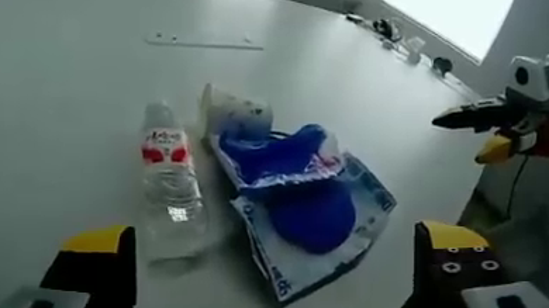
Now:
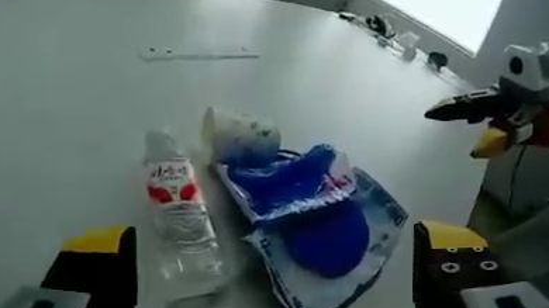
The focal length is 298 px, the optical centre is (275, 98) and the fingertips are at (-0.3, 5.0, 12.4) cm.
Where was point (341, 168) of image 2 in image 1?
[330, 149]
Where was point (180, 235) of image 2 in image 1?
[168, 192]
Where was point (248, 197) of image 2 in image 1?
[236, 166]
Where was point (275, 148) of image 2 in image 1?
[267, 128]
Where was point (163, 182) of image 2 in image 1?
[157, 144]
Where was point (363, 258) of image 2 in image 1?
[348, 238]
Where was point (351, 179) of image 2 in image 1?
[340, 160]
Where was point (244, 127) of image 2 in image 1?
[239, 103]
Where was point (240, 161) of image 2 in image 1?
[232, 134]
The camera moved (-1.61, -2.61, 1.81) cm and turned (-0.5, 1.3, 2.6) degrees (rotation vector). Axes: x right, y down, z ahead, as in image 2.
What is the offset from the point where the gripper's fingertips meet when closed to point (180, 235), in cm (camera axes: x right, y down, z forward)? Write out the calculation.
In image 1: (168, 192)
Lens distortion: too large to triangulate
Depth: about 20.2 cm
Right of the camera: about -7.2 cm
Down from the camera: about 10.5 cm
From the fingertips = (right, down, depth) - fingertips = (-7.2, 10.5, 20.2) - (-0.3, 5.0, 12.4) = (-6.9, 5.5, 7.8) cm
Between the fingers? no
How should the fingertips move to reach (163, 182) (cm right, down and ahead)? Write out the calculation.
In image 1: (157, 144)
Lens distortion: too large to triangulate
Depth: about 23.5 cm
Right of the camera: about -9.5 cm
Down from the camera: about 7.2 cm
From the fingertips = (right, down, depth) - fingertips = (-9.5, 7.2, 23.5) - (-0.3, 5.0, 12.4) = (-9.2, 2.2, 11.1) cm
Between the fingers? no
